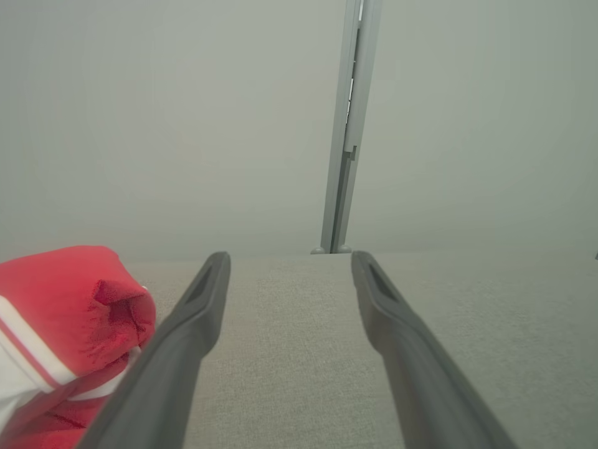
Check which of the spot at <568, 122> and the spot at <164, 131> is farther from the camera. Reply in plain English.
Of the spot at <568, 122> and the spot at <164, 131>, the more distant from the viewpoint is the spot at <568, 122>.

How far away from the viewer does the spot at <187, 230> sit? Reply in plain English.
The distance between the lens and the spot at <187, 230> is 0.692 m.

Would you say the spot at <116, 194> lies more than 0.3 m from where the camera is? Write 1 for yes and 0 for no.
1

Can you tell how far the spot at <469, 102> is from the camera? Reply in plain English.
Relative to the camera, the spot at <469, 102> sits at a depth of 0.727 m.

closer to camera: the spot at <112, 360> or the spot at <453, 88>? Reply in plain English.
Measured from the camera, the closer of the spot at <112, 360> and the spot at <453, 88> is the spot at <112, 360>.

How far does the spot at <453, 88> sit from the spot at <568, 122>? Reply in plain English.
Going straight from the spot at <568, 122> to the spot at <453, 88> covers 0.366 m.

